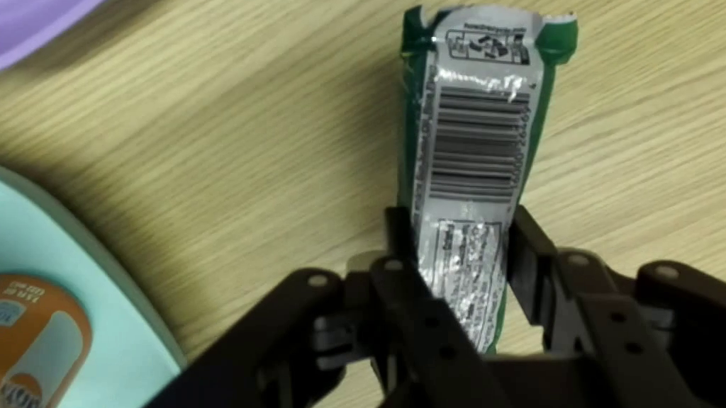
Question: Work out how far the point at <187, 264> is from the camera's viewpoint.
Answer: 23.4 cm

Question: Could you tell me how far apart the point at <187, 264> and the point at <478, 110> really are?
Answer: 15.2 cm

Question: Camera-wise, the point at <437, 255> or the point at <362, 88>, which is closer?
Answer: The point at <437, 255>

Question: I want to know how far the point at <216, 32> is from the camera.
Answer: 19.5 cm

Question: Find the real distance, not the image one, between the point at <609, 149> and the point at <362, 88>.
Answer: 11.3 cm

Question: Please determine whether the point at <478, 110> is closer to the camera than the point at <609, 149>.
Answer: Yes

Question: i need the depth for the point at <520, 32>
Answer: 14.3 cm

